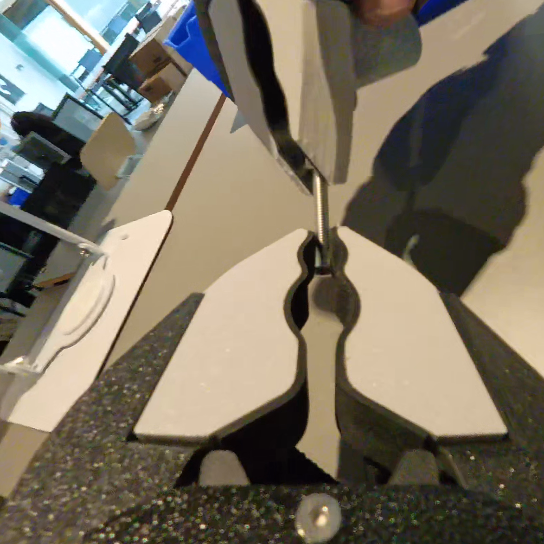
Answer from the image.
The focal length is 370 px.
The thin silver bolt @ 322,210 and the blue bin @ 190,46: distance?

318 mm

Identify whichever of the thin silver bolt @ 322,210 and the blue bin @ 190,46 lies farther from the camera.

the blue bin

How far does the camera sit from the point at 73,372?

360 mm

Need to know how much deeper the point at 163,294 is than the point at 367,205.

107 mm

